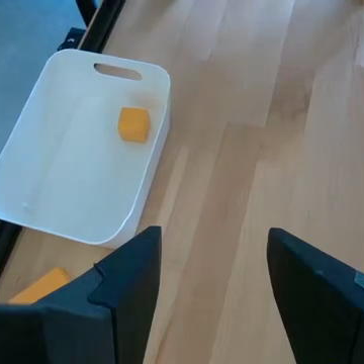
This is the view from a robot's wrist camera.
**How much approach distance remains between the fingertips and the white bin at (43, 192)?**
26.9 cm

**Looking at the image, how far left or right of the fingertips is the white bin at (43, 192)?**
left: 18.3 cm

